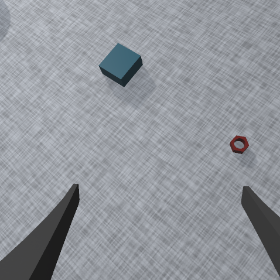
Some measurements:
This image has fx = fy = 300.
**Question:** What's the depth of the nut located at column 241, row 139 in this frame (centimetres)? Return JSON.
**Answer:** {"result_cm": 24.7}

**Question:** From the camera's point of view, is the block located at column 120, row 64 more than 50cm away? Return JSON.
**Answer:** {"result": false}

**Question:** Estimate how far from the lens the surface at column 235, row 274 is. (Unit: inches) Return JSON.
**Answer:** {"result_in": 8.6}

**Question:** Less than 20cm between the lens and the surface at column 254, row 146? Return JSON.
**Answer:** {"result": false}

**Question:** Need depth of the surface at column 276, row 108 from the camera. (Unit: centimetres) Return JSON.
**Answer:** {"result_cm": 25.6}

